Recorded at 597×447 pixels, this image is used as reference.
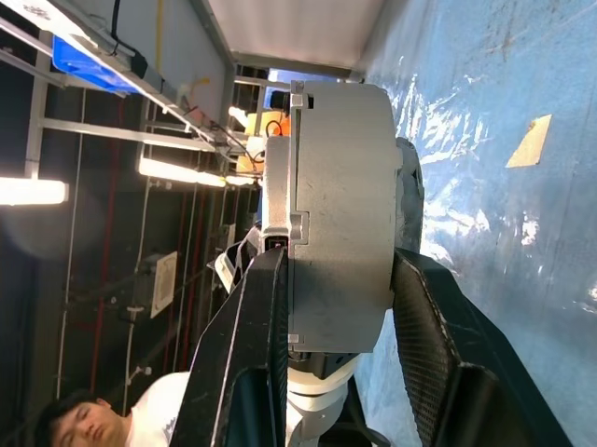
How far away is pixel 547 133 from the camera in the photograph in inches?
6.87

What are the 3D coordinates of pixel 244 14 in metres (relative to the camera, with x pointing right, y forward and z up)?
(-0.119, 0.890, 0.518)

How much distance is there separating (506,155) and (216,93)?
0.91m

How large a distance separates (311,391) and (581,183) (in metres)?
0.17

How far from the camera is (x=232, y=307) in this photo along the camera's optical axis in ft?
0.24

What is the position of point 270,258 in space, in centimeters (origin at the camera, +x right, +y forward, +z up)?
(-0.5, 8.7, -0.8)

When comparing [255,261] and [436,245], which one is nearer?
[255,261]

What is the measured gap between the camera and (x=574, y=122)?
15.8 cm

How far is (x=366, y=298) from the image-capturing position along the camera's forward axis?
93 millimetres

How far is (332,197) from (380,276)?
0.074 feet

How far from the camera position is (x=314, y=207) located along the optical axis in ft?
0.30

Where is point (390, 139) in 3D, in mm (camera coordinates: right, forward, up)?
(25, 94, 22)

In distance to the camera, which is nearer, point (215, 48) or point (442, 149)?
point (442, 149)

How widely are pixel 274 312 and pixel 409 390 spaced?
0.121 ft

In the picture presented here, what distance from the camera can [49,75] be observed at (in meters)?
1.09

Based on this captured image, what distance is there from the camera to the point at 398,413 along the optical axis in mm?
310

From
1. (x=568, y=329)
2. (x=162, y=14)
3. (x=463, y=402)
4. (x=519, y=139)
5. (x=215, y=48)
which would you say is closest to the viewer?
(x=463, y=402)

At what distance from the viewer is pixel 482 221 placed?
22.1cm

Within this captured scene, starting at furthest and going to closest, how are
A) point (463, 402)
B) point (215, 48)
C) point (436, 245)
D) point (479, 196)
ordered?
point (215, 48) → point (436, 245) → point (479, 196) → point (463, 402)

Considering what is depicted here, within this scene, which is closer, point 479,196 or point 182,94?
point 479,196

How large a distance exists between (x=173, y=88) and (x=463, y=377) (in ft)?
2.48

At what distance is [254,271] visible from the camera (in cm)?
8.0

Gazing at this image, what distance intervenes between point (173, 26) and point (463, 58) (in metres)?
0.58
